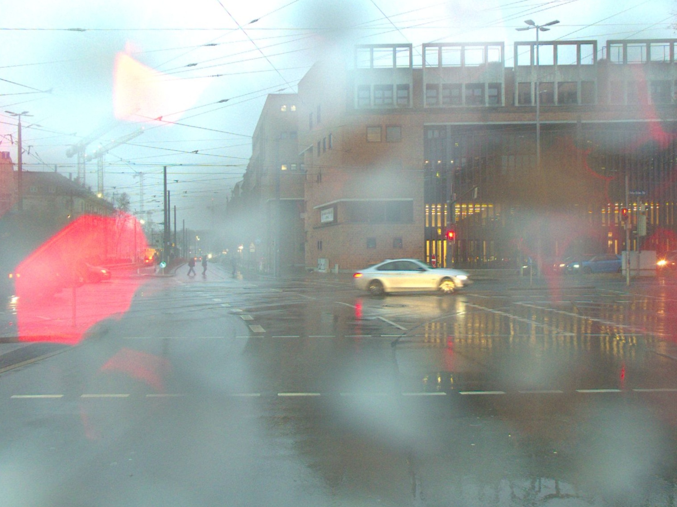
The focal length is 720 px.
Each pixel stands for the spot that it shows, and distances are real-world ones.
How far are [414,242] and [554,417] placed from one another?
91.2 ft

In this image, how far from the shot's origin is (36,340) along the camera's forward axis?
13468 mm

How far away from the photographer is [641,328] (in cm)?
1586

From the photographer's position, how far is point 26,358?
35.0 feet

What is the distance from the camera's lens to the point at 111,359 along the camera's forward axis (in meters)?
10.7

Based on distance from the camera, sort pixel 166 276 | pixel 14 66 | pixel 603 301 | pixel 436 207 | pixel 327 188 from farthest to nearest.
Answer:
pixel 327 188, pixel 436 207, pixel 166 276, pixel 603 301, pixel 14 66

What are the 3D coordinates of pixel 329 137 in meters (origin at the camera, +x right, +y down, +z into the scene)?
(-0.86, -11.00, 71.49)

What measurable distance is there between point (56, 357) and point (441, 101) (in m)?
59.0

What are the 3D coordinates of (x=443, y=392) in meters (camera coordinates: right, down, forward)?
(1.19, 1.49, 8.12)

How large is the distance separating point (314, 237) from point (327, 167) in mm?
8771

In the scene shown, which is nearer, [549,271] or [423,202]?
[549,271]

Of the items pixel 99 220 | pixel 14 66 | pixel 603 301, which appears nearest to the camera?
pixel 14 66

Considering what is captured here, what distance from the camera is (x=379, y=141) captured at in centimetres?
6674

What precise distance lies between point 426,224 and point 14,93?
5779 cm

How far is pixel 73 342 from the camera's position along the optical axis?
12874 mm

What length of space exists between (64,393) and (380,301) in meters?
21.1

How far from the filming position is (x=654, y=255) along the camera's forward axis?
1709 inches

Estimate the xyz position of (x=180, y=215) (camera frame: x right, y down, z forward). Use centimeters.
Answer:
(-1243, -287, 5723)

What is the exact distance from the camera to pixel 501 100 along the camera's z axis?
67.2 metres

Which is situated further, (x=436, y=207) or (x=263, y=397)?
(x=436, y=207)

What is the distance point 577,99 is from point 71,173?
203ft

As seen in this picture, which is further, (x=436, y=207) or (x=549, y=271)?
(x=436, y=207)

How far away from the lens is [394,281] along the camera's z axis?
1109 inches
